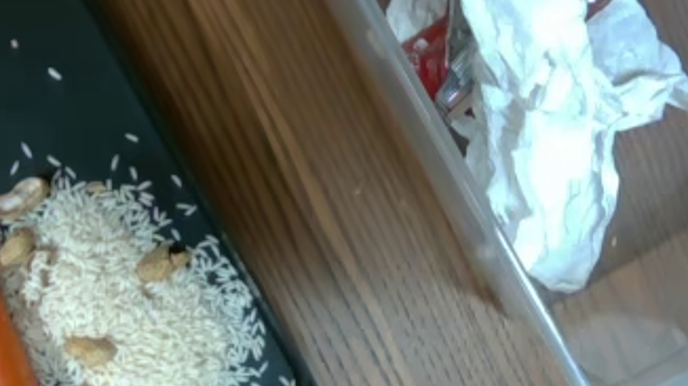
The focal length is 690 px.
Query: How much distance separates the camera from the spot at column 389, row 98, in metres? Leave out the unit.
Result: 0.317
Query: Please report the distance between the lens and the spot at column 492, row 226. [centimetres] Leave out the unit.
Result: 22.0
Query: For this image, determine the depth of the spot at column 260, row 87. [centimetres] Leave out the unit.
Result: 31.2
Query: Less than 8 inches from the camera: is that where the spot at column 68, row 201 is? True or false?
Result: false
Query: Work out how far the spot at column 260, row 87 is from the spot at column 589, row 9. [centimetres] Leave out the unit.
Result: 15.1
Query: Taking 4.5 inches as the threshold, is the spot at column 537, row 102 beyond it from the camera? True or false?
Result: true
